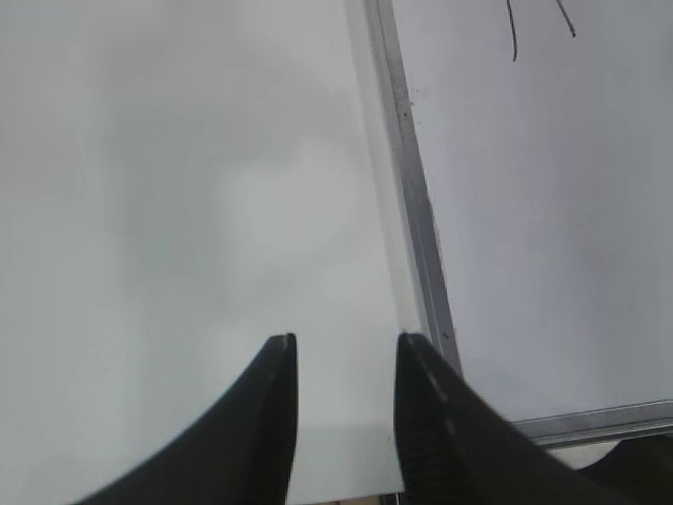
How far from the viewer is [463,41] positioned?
414 millimetres

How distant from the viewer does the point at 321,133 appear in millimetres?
414

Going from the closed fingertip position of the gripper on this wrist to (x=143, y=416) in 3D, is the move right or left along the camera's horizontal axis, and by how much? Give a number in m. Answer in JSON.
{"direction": "left", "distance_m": 0.139}

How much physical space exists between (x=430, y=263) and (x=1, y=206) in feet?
1.106

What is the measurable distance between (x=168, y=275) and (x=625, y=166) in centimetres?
34.9

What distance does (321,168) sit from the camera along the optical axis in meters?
0.407

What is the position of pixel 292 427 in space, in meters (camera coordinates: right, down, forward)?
(-0.009, 0.041, 0.110)

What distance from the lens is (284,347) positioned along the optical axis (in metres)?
0.106

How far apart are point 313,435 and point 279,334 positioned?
74mm

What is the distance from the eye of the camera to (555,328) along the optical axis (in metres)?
0.361

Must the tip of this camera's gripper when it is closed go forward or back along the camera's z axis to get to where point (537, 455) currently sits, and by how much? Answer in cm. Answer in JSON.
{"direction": "back", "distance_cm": 4.7}

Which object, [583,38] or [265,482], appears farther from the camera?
[583,38]

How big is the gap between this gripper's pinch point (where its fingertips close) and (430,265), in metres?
0.263

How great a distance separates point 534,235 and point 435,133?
105 mm

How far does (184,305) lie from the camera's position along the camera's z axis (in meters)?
0.387

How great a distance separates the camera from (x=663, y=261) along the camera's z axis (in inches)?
14.48

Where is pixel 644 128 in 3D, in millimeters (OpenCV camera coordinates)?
(230, -80, 391)

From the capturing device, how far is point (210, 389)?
37.2cm

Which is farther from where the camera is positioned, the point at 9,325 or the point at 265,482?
the point at 9,325

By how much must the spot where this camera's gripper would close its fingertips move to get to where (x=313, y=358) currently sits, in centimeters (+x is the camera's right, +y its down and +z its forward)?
(-1.9, 5.3, 25.4)

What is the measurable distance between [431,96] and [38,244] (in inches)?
12.82

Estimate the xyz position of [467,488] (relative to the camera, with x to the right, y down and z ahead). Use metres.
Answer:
(0.016, 0.031, 0.064)

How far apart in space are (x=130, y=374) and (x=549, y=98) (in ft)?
1.227

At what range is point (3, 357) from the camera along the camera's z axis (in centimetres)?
38.3
